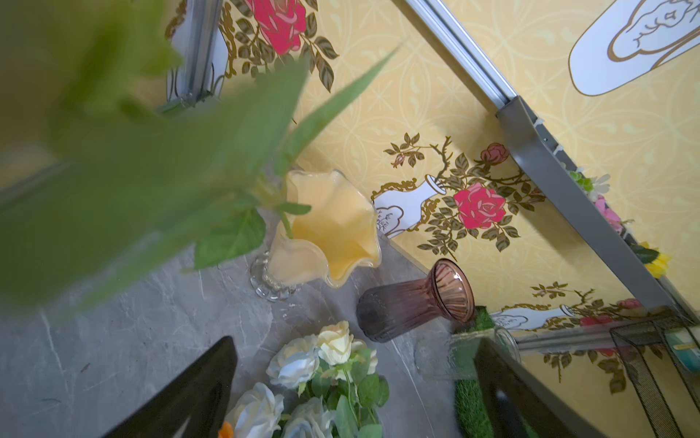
Side offset from my fingertips to the cream vase at (333,227)? (Unit: cm) -> 2.8 centimeters left.
Suppose you drive the end effector forward by 10 centimeters. Would you still come up short of the cream vase at (333,227)? Yes or no? -> Yes.
